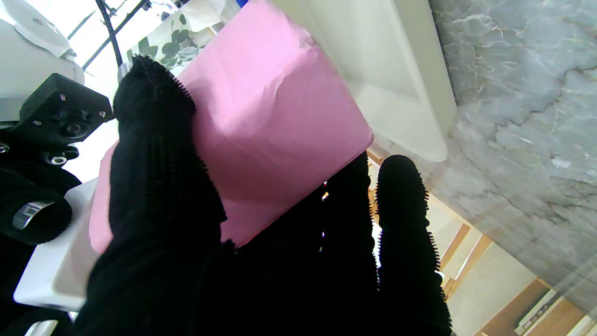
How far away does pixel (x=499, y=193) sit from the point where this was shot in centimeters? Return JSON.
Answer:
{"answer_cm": 27.1}
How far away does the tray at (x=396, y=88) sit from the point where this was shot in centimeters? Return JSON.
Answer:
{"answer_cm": 27.4}
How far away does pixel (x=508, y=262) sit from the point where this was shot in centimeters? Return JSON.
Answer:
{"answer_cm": 36.6}
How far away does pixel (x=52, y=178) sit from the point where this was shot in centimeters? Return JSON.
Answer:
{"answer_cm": 18.0}
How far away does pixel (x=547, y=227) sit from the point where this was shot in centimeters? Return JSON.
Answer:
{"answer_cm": 24.4}
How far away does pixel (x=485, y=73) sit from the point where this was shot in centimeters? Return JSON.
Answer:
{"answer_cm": 17.2}
